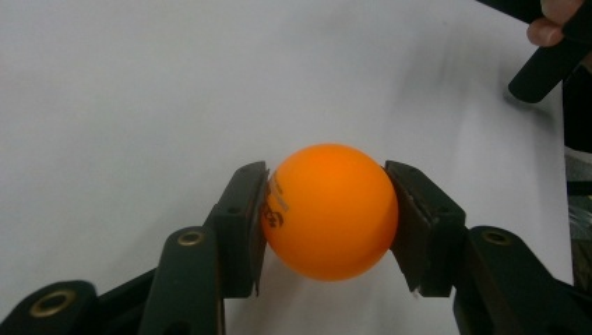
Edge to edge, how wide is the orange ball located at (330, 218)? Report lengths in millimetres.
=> 33 mm
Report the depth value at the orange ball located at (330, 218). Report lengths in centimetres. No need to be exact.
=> 6 cm
